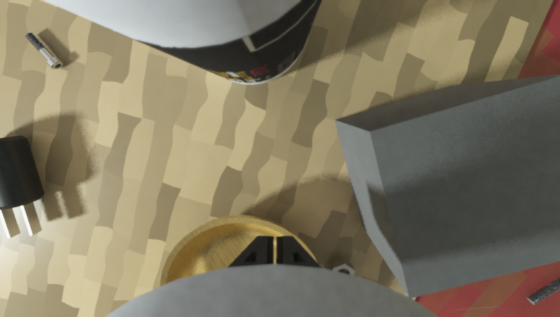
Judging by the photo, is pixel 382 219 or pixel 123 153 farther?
pixel 123 153

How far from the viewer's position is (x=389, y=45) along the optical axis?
0.148m

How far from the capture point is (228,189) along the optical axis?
0.164m

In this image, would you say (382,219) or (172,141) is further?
(172,141)

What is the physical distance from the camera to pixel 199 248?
16.1cm

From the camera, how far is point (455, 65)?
0.150 m

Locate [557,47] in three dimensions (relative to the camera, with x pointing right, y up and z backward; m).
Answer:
(0.146, 0.058, -0.150)

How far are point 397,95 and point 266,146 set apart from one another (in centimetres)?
7.6

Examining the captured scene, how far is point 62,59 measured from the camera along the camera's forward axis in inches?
5.94

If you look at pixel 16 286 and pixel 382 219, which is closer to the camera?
pixel 382 219

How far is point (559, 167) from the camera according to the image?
95 millimetres

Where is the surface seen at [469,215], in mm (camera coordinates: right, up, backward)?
(65, -20, -98)

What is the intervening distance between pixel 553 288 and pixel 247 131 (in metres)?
0.205

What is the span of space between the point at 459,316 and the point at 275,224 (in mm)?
141

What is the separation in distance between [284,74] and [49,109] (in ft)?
0.426

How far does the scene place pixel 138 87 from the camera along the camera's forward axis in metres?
0.153

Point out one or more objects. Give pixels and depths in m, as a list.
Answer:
- charger [18, 185]: 0.147 m
- block [459, 181]: 0.096 m
- bolt [45, 52]: 0.146 m
- nut [343, 265]: 0.165 m

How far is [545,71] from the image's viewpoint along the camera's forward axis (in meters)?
0.152
